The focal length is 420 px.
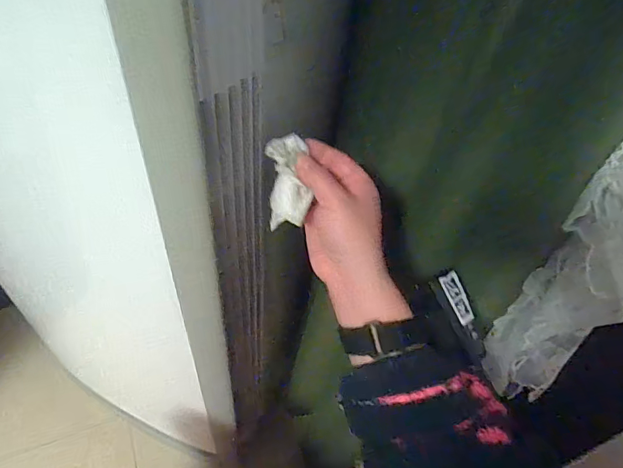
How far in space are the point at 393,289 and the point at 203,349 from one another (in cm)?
27.7

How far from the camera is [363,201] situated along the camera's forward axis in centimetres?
34.9

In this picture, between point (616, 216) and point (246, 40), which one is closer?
point (616, 216)

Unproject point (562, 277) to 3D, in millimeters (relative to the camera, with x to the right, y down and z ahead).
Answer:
(197, 34, 349)

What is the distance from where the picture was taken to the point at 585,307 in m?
0.338

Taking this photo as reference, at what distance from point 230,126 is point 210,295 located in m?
0.179

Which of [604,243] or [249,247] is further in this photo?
[249,247]

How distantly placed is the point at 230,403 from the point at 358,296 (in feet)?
1.202

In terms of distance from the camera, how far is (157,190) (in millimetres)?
330

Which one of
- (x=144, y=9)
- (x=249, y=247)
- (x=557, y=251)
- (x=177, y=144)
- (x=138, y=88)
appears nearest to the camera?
(x=144, y=9)

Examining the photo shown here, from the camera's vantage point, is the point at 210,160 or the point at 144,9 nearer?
the point at 144,9

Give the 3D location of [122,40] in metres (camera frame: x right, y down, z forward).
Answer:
(-0.116, -0.119, 0.246)

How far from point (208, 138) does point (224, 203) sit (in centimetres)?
7.6

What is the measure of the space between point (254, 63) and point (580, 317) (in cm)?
32.2

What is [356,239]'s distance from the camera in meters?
0.334

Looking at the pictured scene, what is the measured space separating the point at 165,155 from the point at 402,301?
0.215 m

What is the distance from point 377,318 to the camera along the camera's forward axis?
0.331 m

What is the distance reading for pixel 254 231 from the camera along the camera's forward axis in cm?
45.2

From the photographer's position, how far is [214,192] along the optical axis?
0.359m

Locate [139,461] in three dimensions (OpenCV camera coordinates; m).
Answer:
(-0.345, 0.455, 0.824)

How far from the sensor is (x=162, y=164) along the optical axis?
31.5 cm

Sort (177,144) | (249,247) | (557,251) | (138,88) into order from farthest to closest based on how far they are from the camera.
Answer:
(249,247)
(557,251)
(177,144)
(138,88)

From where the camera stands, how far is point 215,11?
27.2 centimetres
